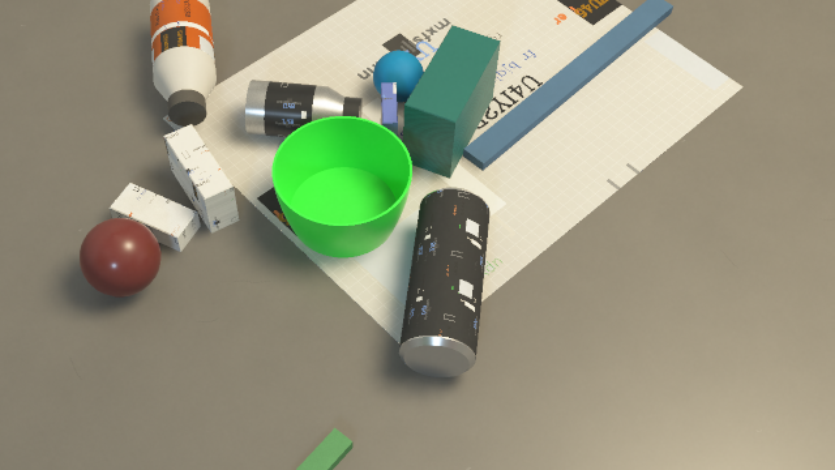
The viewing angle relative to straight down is 35 degrees.
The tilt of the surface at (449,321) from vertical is 78 degrees.
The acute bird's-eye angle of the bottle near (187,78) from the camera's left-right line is 80 degrees.
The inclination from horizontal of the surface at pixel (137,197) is 0 degrees.
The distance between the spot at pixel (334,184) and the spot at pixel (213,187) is 10.1 cm.
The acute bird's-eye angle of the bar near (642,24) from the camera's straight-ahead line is 41 degrees.
